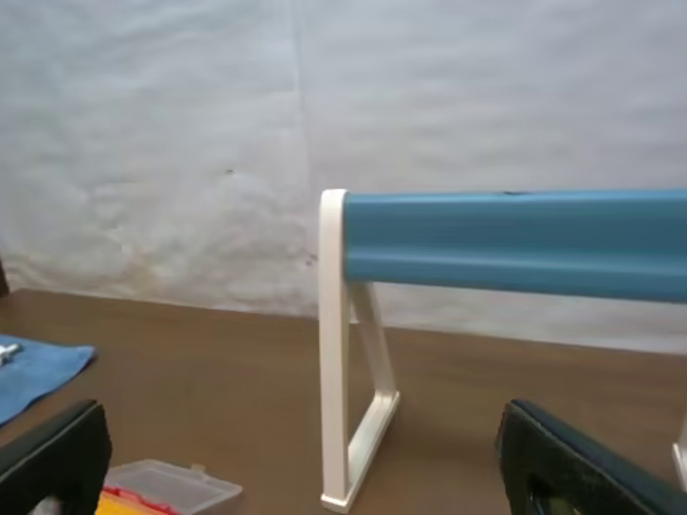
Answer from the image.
How far back from the lens is the tip box near (x=156, y=491) (m)?
0.459
Is the spot at (x=684, y=388) in excess of 0.8 metres from the lens? Write 1 for yes and 0 for no.
0
How much more depth does the spot at (x=305, y=298) have than the spot at (x=530, y=185) (m)?
0.170
Report the depth value at the blue cloth near (x=27, y=385). [m]
0.658
The tabletop near (x=234, y=375) or the blue-barred stand near (x=550, y=246): which one is nearer the camera?
blue-barred stand
If I'm looking through this camera, how far away is the spot at (x=339, y=328) (m)?
0.401
Is the distance from the camera to the spot at (x=301, y=346) smaller than the distance from the camera to the spot at (x=218, y=303)? Write 1 for yes and 0 for no.
1
0.4 metres — is the spot at (x=288, y=80) closer than that to the camera? Write 1 for yes and 0 for no.
0
